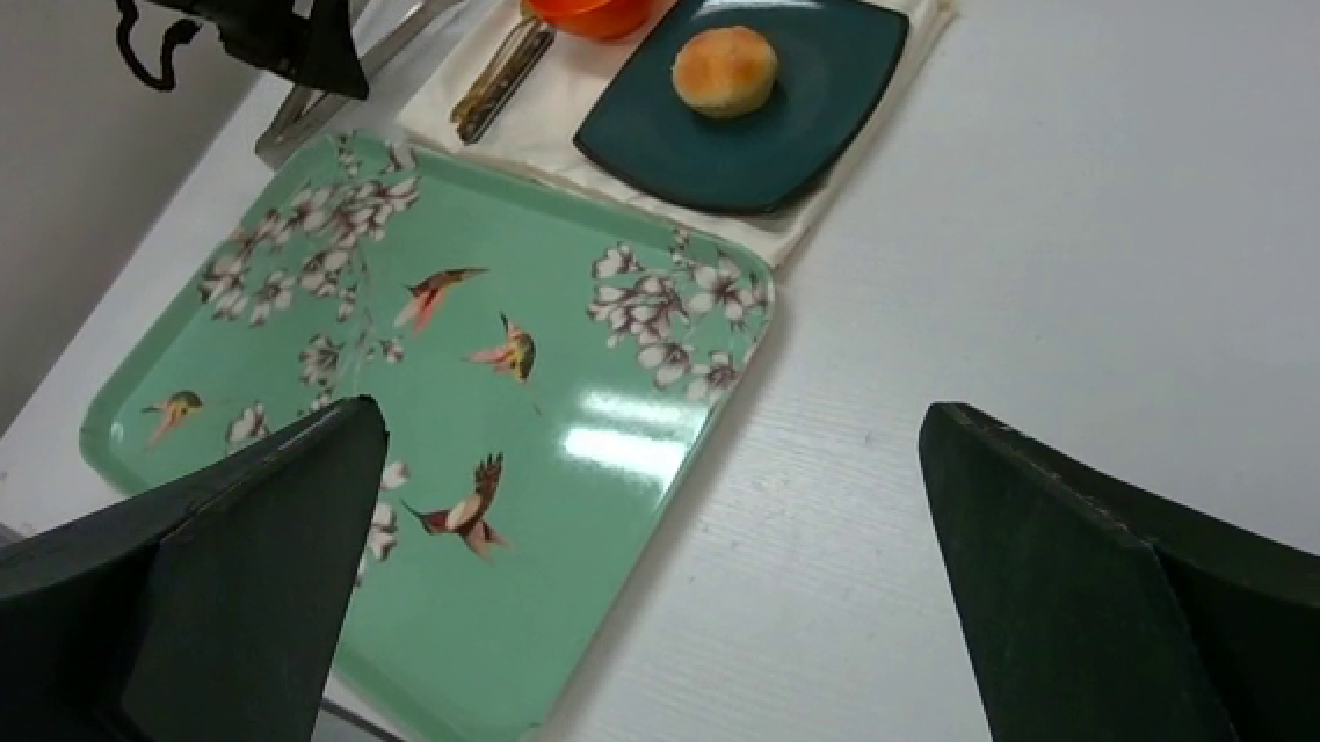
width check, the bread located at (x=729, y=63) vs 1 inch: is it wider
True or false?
True

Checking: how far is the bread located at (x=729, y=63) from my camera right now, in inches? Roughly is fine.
22 inches

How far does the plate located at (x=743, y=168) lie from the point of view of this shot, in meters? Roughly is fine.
0.55 meters

